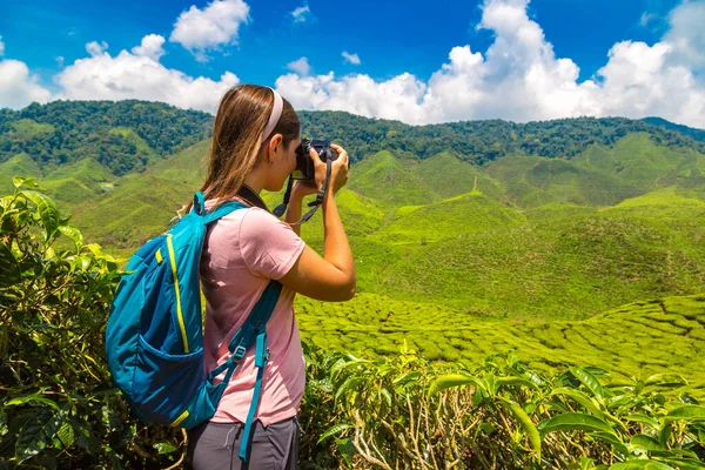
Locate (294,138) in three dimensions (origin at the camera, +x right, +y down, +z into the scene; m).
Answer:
(-0.20, -0.33, 1.36)

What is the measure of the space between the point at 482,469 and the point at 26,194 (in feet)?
5.20

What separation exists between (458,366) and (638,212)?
71.6 meters

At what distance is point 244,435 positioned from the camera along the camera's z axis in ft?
3.67

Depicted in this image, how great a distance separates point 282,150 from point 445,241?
36797 millimetres

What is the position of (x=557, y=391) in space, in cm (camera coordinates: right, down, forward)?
(53, 40, 104)

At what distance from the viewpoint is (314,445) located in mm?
1740

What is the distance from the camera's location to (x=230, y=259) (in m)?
1.11

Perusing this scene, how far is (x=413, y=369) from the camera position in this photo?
1748 mm

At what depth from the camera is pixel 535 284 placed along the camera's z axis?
26.7 m

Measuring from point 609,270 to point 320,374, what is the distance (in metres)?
29.8

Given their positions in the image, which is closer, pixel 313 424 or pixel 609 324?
pixel 313 424

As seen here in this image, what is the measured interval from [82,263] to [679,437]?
5.86 feet

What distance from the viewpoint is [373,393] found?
4.90ft

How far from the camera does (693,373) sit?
418 inches

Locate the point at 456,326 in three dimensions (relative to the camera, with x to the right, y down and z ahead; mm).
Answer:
(4111, 3600, 15930)

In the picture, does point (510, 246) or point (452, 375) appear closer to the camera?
point (452, 375)

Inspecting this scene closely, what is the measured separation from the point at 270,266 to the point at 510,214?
2440 inches

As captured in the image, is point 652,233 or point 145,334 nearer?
point 145,334

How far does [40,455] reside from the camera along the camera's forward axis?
1.13m

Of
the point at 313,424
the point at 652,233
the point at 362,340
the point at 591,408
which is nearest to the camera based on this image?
the point at 591,408

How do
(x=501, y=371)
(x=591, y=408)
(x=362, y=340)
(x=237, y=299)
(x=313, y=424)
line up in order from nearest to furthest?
(x=591, y=408), (x=237, y=299), (x=501, y=371), (x=313, y=424), (x=362, y=340)

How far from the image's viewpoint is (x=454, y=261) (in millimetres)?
32156
